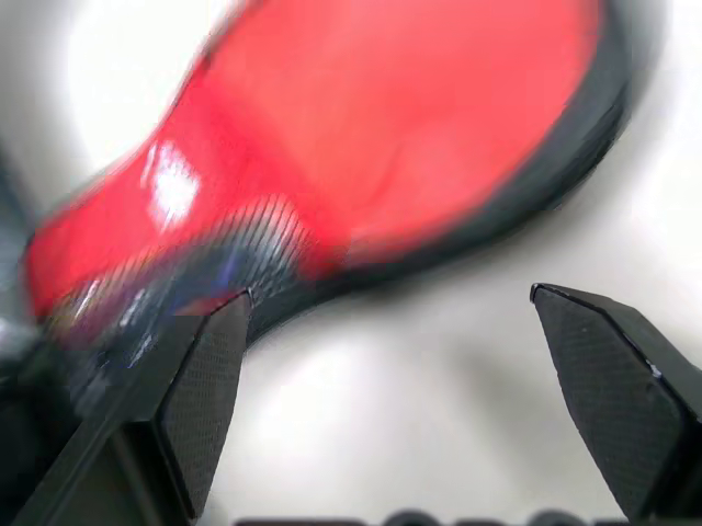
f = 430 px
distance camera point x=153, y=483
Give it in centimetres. about 6.4 cm
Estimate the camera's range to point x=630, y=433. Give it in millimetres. about 71 mm
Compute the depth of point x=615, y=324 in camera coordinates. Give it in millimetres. about 76 mm
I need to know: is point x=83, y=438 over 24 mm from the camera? yes
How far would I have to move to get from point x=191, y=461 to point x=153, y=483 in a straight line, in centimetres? about 0.6 cm
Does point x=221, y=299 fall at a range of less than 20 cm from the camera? yes
